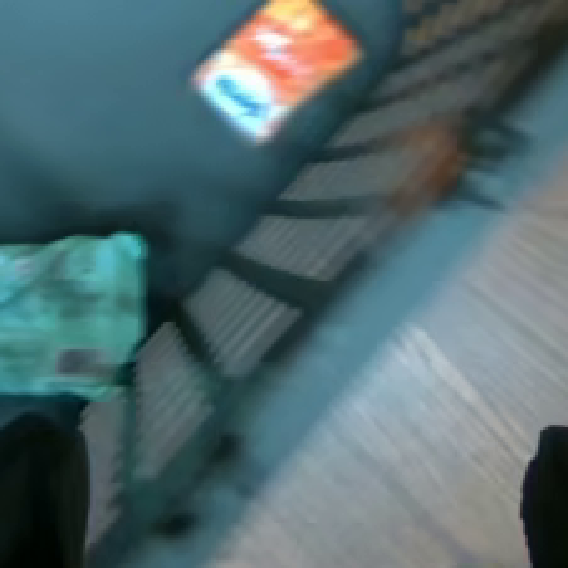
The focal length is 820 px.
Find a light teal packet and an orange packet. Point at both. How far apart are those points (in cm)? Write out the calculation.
Light teal packet: at (21, 312), depth ≈ 38.5 cm
Orange packet: at (287, 54), depth ≈ 42.6 cm
Offset across the image ≈ 17.9 cm
Depth offset = 42.6 - 38.5 = 4.1 cm
Distance = sqrt(offset across the image^2 + depth offset^2) = sqrt(17.9^2 + 4.1^2) = 18.4 cm
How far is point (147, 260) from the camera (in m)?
0.430
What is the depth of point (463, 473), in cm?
47.5
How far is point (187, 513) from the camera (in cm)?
18.4
